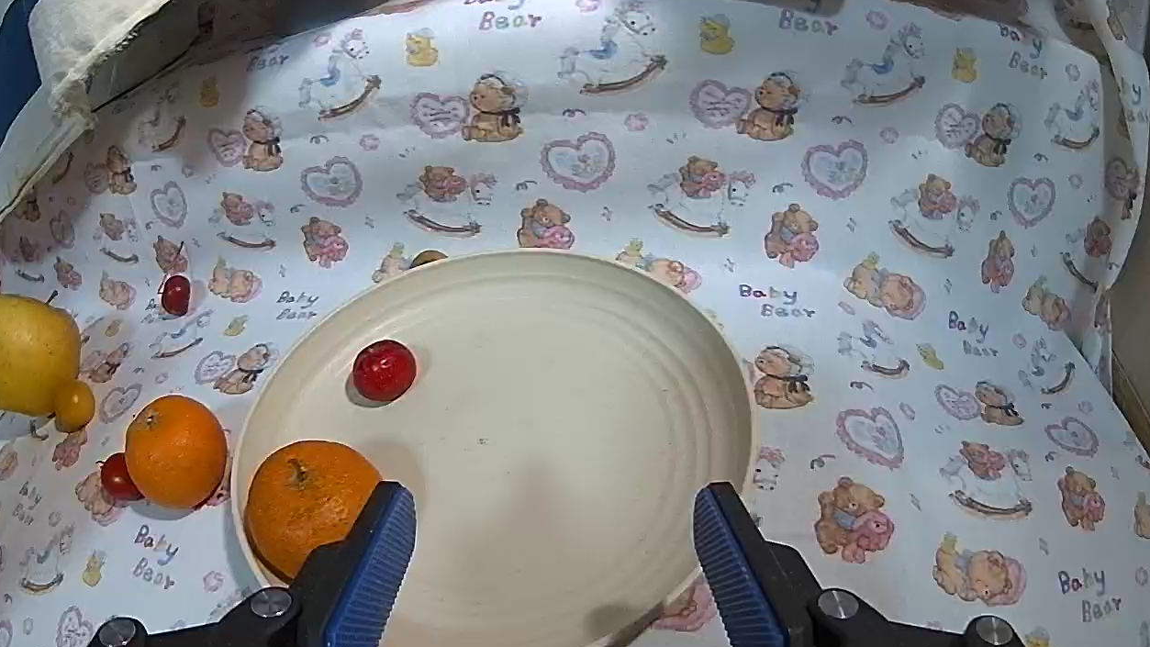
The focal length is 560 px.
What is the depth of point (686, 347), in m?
0.219
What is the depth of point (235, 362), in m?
0.274
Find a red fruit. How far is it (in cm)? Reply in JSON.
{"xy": [175, 292], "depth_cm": 30.5}
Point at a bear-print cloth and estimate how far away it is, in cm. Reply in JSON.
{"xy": [854, 175], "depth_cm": 24.9}
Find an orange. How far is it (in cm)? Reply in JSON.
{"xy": [175, 440], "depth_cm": 18.8}
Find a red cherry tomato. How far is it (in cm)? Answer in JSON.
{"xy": [384, 370], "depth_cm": 22.6}
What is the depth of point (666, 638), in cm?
15.3
